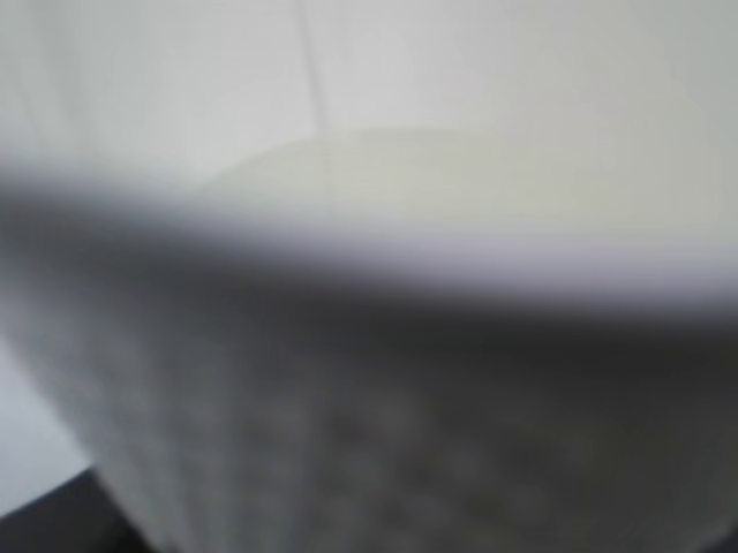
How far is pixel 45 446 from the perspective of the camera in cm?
22.2

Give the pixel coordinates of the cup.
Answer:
[381, 393]
